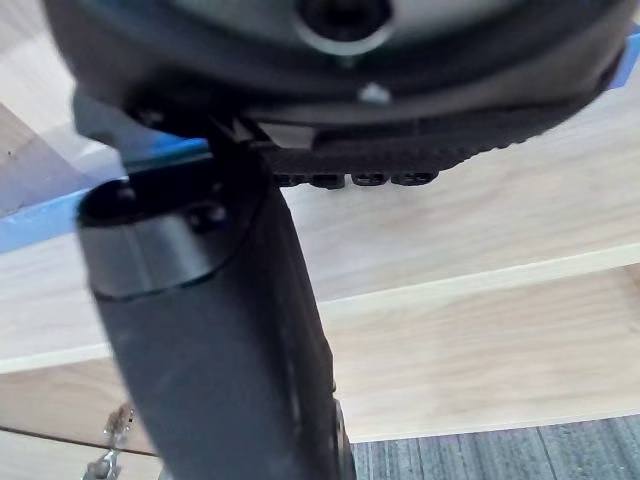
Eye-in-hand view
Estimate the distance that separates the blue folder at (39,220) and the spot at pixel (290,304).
19.5cm
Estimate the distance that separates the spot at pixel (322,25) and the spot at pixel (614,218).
11.5cm
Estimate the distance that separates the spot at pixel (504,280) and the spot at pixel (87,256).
11.0cm
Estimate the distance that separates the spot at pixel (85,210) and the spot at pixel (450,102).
5.9cm
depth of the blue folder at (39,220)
17.0cm
